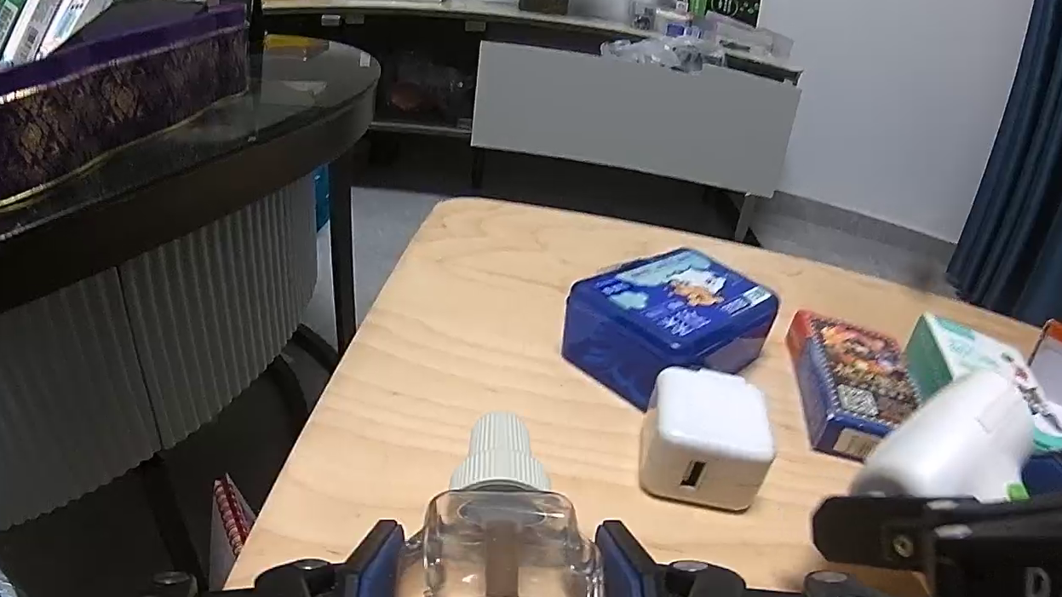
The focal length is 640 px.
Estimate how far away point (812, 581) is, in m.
0.094
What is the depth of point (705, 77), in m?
1.022
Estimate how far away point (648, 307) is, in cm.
24.7
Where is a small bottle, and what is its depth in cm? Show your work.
Location: (501, 580)
Edge pixels: (407, 543), (592, 543)
Apparent size = 592 − 407 = 185 px
Physical size ≈ 4.1 cm
Depth = focal length × physical size / apparent size = 640 × 4.1 / 185 = 14.2 cm
